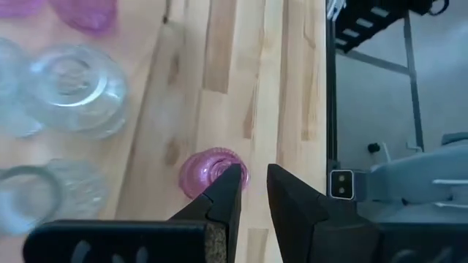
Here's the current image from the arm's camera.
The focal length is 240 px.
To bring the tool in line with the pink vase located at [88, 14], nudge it left.
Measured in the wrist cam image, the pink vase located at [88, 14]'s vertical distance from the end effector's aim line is 8.6 cm up.
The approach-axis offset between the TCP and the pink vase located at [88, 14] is 15.7 cm.
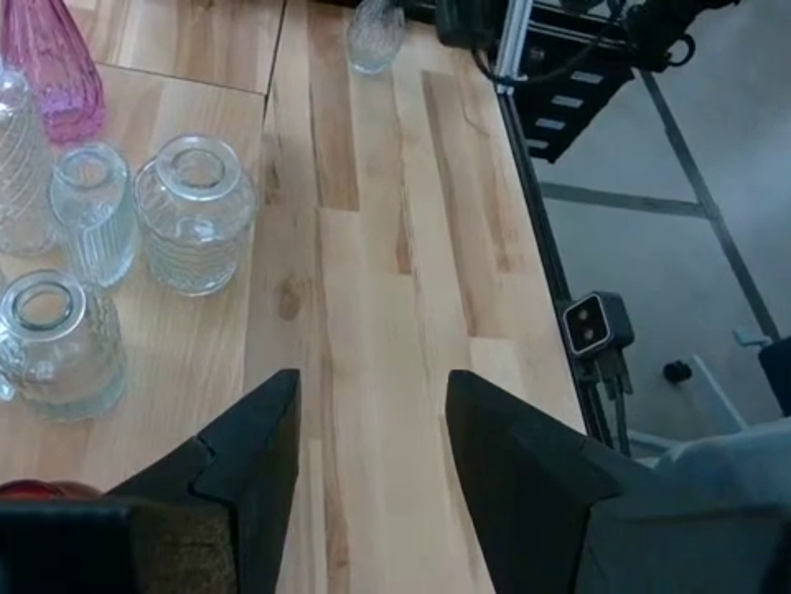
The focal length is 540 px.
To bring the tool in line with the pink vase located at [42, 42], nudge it left.
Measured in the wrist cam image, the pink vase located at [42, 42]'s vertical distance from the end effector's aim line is 9.7 cm up.
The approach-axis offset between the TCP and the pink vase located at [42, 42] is 28.8 cm.
